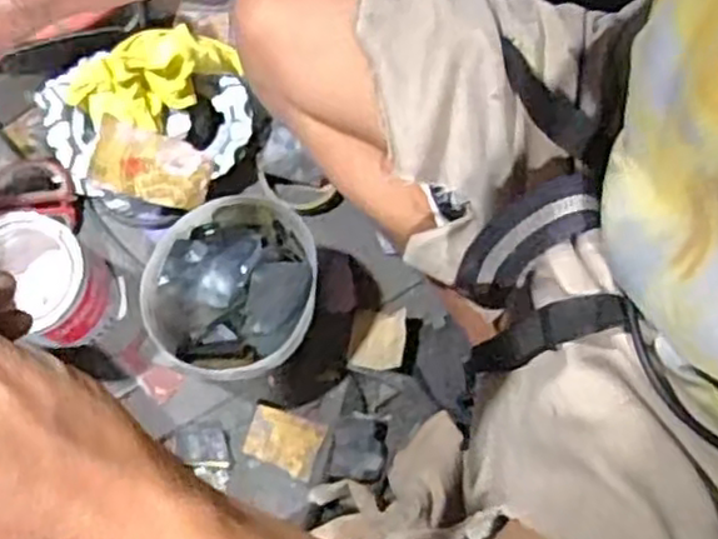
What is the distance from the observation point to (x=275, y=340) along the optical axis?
2.518 ft

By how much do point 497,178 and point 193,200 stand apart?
0.372m

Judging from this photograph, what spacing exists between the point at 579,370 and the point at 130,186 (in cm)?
50.8

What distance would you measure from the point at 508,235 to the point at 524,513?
0.161 metres

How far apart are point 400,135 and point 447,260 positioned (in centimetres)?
11.2

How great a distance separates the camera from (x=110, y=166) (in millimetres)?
793

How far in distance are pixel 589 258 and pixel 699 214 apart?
0.086 metres

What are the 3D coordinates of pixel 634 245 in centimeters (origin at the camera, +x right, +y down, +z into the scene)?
(13.9, -1.2, 41.4)

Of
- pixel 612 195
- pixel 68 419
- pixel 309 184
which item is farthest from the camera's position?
pixel 309 184

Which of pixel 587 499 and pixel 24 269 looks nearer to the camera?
pixel 587 499

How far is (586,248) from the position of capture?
468 millimetres

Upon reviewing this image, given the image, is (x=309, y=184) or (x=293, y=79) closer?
(x=293, y=79)

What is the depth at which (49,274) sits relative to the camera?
0.739 metres

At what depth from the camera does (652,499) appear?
15.44 inches

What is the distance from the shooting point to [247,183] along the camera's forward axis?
85.3 cm

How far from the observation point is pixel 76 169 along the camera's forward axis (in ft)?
2.637

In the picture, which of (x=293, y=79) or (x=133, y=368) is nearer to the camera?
(x=293, y=79)

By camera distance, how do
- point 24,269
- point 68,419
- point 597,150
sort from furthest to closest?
point 24,269 → point 597,150 → point 68,419

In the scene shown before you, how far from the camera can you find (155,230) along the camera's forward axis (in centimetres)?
83.4

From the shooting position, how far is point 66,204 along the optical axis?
824mm

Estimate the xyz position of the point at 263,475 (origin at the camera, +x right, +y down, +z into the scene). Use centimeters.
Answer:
(-9.1, 19.6, 77.7)

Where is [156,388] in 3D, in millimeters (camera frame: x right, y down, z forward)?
(-196, 115, 794)

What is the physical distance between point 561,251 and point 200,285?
0.410m
